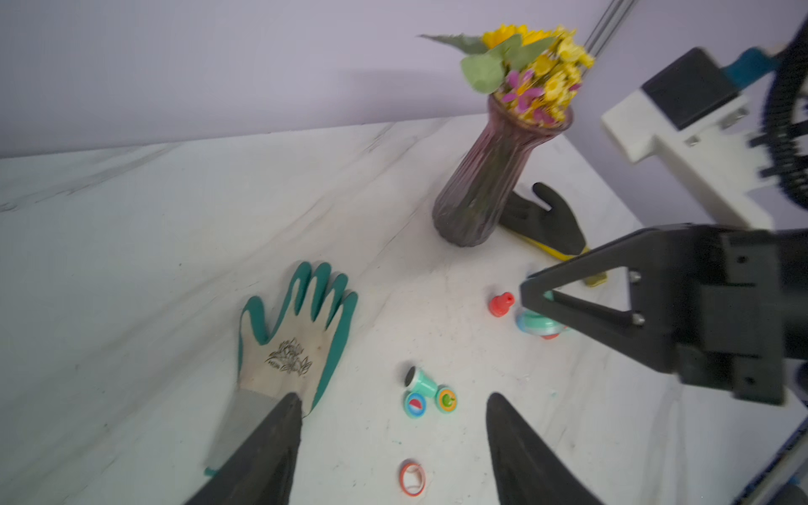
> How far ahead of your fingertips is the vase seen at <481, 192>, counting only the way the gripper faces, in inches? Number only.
12.2
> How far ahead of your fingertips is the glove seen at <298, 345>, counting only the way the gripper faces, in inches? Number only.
7.3
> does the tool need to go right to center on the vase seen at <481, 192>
Yes
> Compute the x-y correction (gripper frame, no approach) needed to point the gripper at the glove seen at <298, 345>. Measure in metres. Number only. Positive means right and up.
[-0.116, -0.156]
